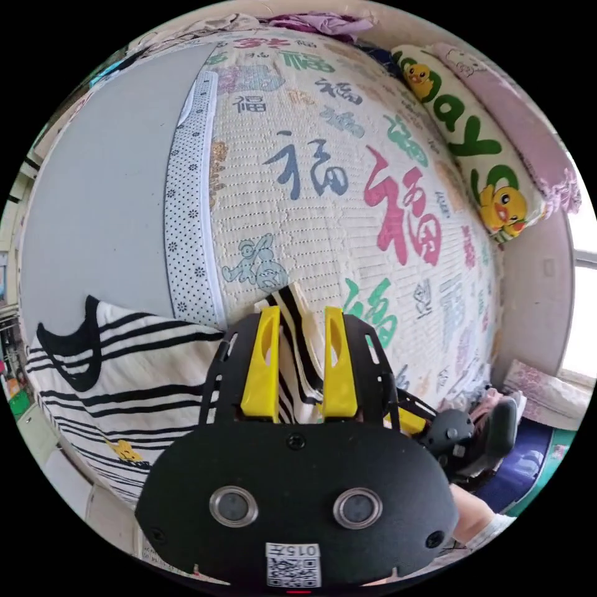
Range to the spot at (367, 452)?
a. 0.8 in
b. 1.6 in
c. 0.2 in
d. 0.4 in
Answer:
b
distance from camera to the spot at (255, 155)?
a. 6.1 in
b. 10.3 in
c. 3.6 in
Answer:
a
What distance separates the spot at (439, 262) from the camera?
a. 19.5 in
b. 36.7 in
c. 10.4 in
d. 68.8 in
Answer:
c
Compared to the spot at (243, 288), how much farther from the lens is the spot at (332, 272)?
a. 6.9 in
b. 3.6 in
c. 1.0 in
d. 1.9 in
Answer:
c
